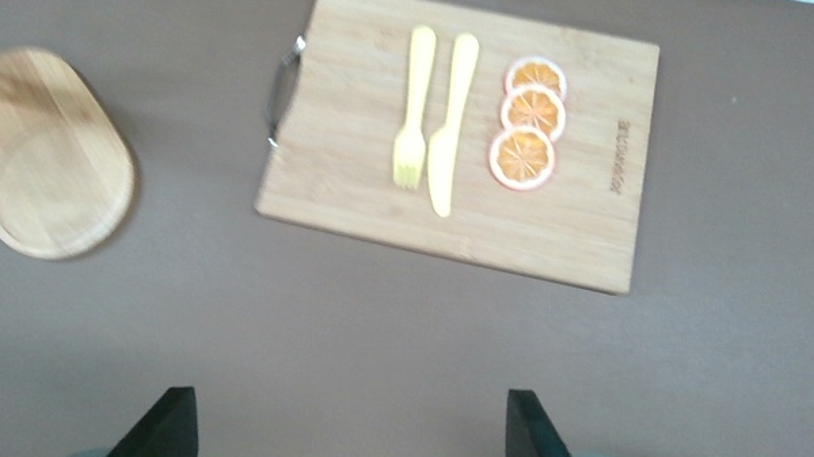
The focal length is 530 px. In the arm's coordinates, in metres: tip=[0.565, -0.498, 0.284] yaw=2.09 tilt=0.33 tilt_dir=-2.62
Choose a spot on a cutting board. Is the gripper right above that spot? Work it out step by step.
Cutting board: at (567, 231)
Where the gripper would land: (374, 375)
Gap right in the picture ≈ 0.168 m
Gap up in the picture ≈ 0.119 m
Picture right, in the arm's axes = (cos(yaw), sin(yaw)) = (cos(2.09), sin(2.09)) = (-0.496, 0.868)
Picture up, in the arm's axes = (-sin(yaw), cos(yaw)) = (-0.868, -0.496)
Move = gap right × picture right + gap up × picture up = 0.168 × (-0.496, 0.868) + 0.119 × (-0.868, -0.496) = (-0.187, 0.087) m
Target = tip + move = (0.565, -0.498) + (-0.187, 0.087) = (0.378, -0.411) m
Distance to move = √((-0.187)² + 0.087²) = 0.206 m
Lined up (within 0.02 m)? 0.206 ≥ 0.02, so no
